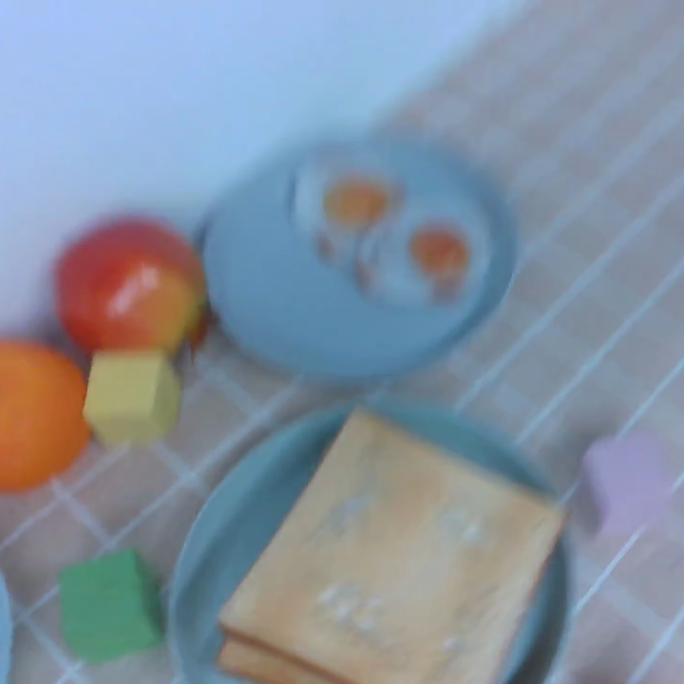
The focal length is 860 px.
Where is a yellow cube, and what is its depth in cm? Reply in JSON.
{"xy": [131, 396], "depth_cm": 43.6}
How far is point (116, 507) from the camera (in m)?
0.448
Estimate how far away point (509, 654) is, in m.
0.395
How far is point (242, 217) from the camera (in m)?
0.534
